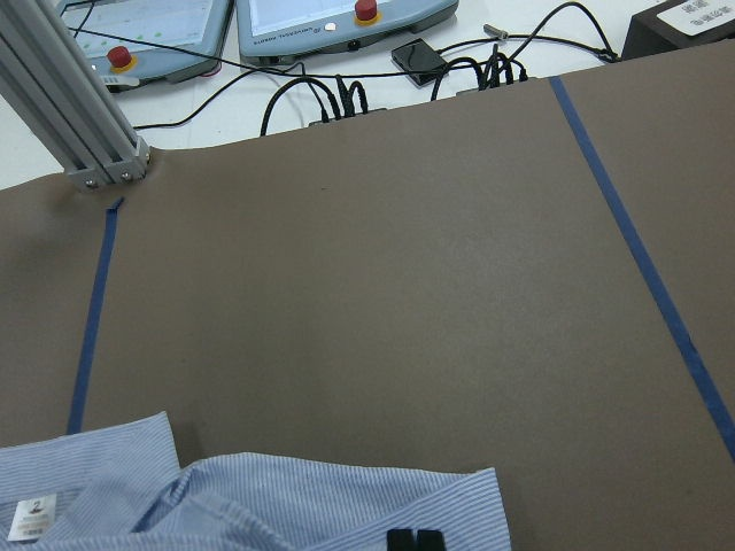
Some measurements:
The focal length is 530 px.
How far into the scene is the spot at pixel 598,412, counting from the camera? Round it.
31 centimeters

Give me the range from the camera to the spot at pixel 162,282. Round it.
41 centimeters

Is the separation between the spot at pixel 329,22 and the camera under 30 centimeters? Reply YES or NO.
NO

distance camera the spot at pixel 418,494
Round it.
29 centimeters

the depth at the spot at pixel 6,300? Round it.
42 centimeters

The spot at pixel 332,70 is it farther from camera than the spot at pixel 641,420? Reply YES or NO.
YES

